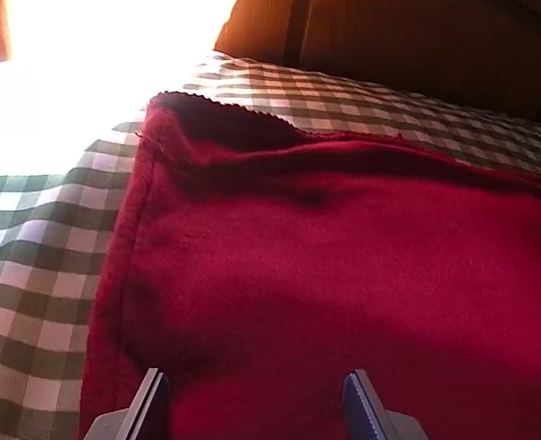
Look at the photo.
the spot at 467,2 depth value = 41.2 centimetres
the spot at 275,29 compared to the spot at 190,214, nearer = The spot at 190,214
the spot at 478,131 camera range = 39.2 centimetres
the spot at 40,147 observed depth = 25.1 centimetres
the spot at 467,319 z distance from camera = 15.7 centimetres
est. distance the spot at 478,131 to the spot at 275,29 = 25.9 centimetres
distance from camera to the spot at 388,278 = 16.8 centimetres
